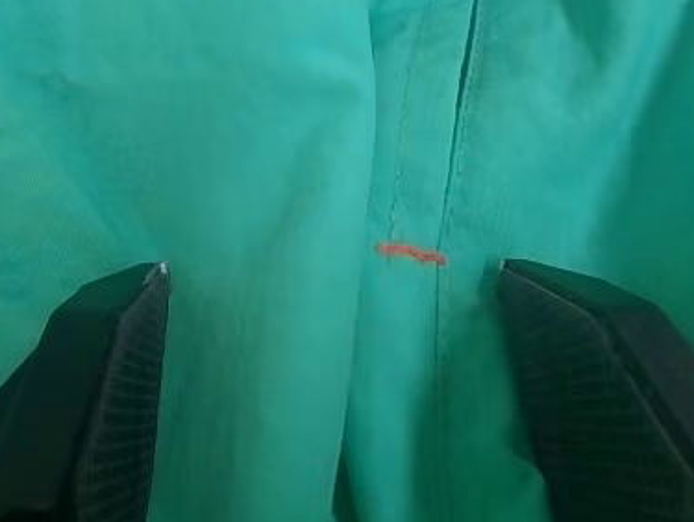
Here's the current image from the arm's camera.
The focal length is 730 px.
| distance camera to the point at (487, 274) | 0.105 metres |
| distance camera to the point at (63, 461) | 0.061 metres |
| distance camera to the point at (182, 380) | 0.092 metres |
| distance camera to the point at (620, 332) | 0.077 metres |
| distance camera to the point at (235, 243) | 0.094 metres |
| distance camera to the point at (498, 139) | 0.108 metres |
| the point at (113, 495) range from camera | 0.070 metres |
| the point at (498, 139) distance from the point at (63, 461) | 0.075 metres |
